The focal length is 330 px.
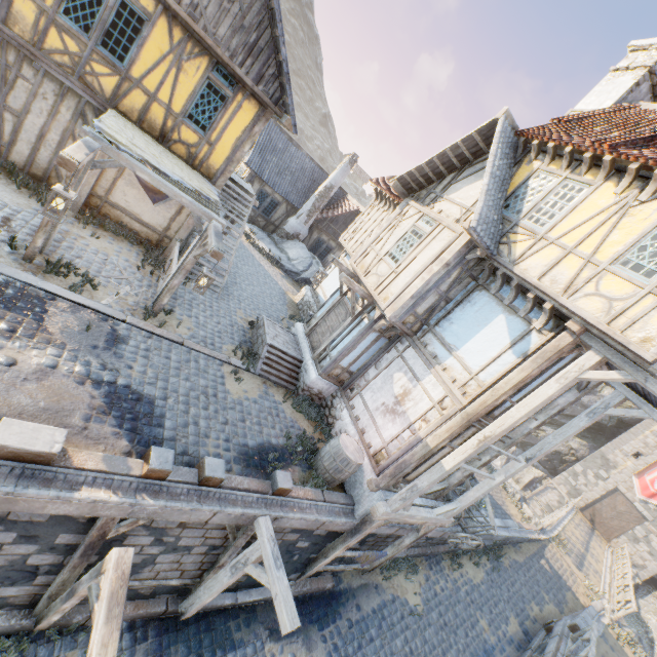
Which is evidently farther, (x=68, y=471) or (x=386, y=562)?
(x=386, y=562)

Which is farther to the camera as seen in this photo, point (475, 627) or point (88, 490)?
point (475, 627)

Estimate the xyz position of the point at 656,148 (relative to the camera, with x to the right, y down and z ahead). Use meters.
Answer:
(7.28, -4.00, 7.29)

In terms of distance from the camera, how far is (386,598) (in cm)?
1045

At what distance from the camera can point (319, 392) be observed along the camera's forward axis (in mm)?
10883

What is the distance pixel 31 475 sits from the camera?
4.48 meters

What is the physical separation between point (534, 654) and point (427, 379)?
36.9ft

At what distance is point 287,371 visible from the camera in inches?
427

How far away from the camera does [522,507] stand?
763 inches

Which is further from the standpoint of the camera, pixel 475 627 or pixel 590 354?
pixel 475 627

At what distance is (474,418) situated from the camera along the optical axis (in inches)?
298

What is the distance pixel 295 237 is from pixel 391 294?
14673 mm

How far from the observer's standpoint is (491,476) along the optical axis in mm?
8891

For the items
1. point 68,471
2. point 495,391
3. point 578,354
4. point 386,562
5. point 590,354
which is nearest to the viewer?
point 68,471

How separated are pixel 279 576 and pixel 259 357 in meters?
5.90

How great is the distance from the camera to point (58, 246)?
26.6 feet

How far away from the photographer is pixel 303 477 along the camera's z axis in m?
7.86

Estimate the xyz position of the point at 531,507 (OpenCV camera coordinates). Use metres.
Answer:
(20.81, 18.39, 33.72)

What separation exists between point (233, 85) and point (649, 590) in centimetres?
4538

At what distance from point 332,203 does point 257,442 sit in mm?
20778

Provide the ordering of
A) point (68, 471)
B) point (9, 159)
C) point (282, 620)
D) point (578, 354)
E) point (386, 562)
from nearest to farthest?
point (68, 471), point (282, 620), point (578, 354), point (9, 159), point (386, 562)

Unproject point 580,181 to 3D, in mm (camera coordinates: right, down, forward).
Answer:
(5820, -3402, 7586)

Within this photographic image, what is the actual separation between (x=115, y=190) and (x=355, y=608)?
1437 cm
